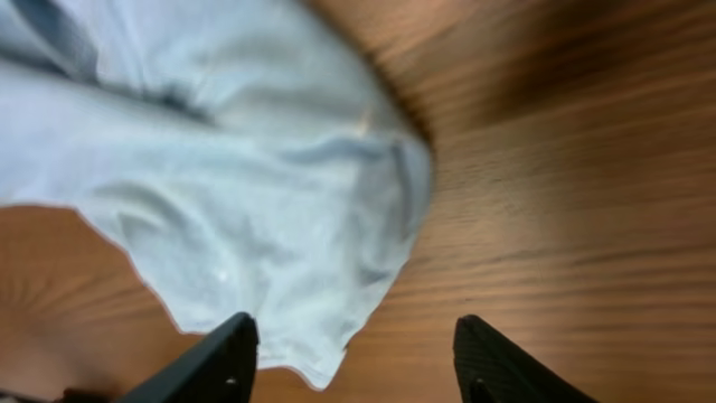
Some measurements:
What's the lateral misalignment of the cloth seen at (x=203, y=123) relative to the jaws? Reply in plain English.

For the cloth: 6.6 cm left.

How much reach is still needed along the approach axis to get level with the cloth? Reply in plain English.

The cloth: 8.3 cm.

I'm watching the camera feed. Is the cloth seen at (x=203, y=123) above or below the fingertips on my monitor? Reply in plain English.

The cloth seen at (x=203, y=123) appears above the fingertips in the 2D image.

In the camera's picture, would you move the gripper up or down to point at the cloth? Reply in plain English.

Up, in the camera frame.

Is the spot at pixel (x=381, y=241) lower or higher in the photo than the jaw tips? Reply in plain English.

The spot at pixel (x=381, y=241) is higher in the photo.

